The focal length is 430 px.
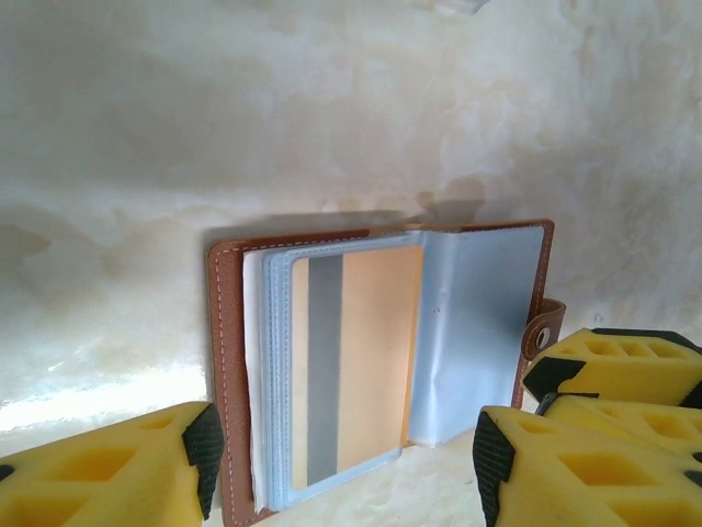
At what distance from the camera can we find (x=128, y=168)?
0.114 m

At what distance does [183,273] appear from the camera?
0.129 metres

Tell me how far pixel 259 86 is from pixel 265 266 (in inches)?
2.10

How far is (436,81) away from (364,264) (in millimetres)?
75

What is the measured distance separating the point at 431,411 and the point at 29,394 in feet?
0.464

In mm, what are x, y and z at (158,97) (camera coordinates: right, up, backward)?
(-49, 45, -114)

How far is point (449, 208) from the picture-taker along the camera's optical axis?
180mm

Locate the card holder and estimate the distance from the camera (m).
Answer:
[225, 373], 0.137 m

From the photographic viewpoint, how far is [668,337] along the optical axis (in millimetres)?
168

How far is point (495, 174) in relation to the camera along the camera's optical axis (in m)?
0.190

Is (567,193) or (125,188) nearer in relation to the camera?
(125,188)

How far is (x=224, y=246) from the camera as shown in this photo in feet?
0.423

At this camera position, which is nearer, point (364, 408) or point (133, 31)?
point (133, 31)

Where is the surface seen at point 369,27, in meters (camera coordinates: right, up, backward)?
(0.008, 0.079, -0.141)

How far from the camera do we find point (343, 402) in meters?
0.158

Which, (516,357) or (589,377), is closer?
(589,377)

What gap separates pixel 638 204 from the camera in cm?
26.8

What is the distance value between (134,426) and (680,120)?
340 mm
